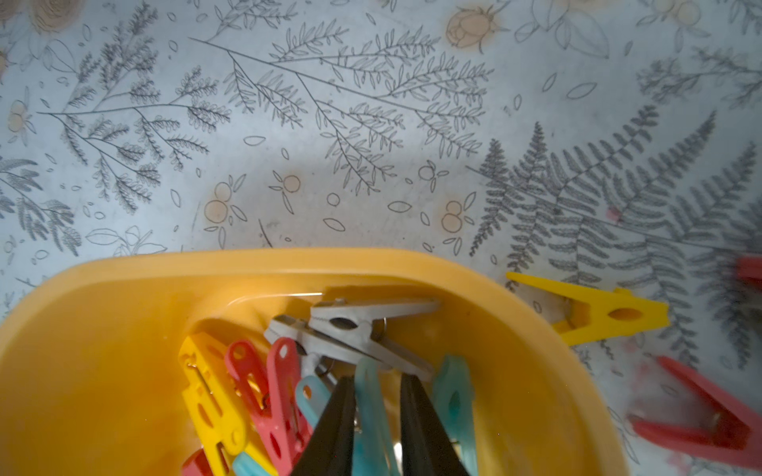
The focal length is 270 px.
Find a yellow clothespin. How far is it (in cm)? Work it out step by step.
Pixel: (597, 313)
Opposite edges: (581, 343), (589, 288)
Apparent span = sqrt((589 - 581)**2 + (343 - 288)**2) = 56 px
Physical span ~ 2.0 cm
Depth = focal length * physical span / apparent span = 270 * 2.0 / 56 = 9.6 cm
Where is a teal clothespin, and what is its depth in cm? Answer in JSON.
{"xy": [371, 396], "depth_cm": 9.3}
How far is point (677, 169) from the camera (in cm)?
11.1
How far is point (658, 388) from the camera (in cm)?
10.8
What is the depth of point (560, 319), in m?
0.11
